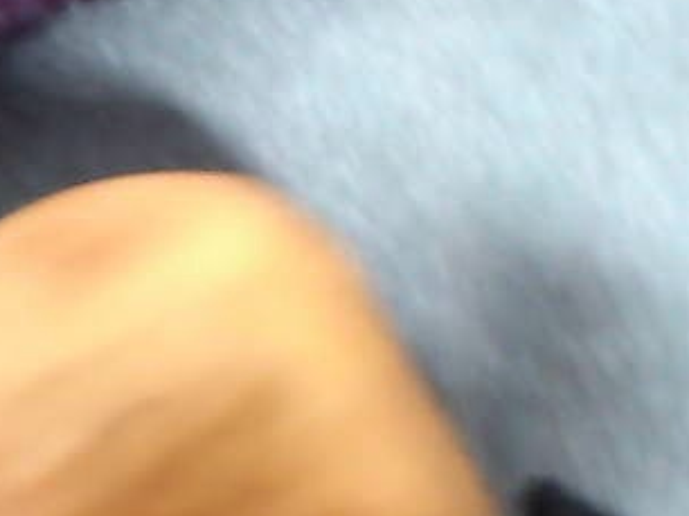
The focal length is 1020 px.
<question>Not the pixel distance, the real one: how far is pixel (248, 487) from pixel (32, 102), in cm?</question>
<answer>approximately 8.0 centimeters</answer>
<question>Not the pixel distance, the real one: how far is pixel (397, 264) from pixel (579, 330), in cm?</question>
<answer>approximately 2.6 centimeters</answer>
<question>Not the pixel distance, the real one: how far is pixel (221, 197) from pixel (683, 95), in cm?</question>
<answer>approximately 7.0 centimeters</answer>
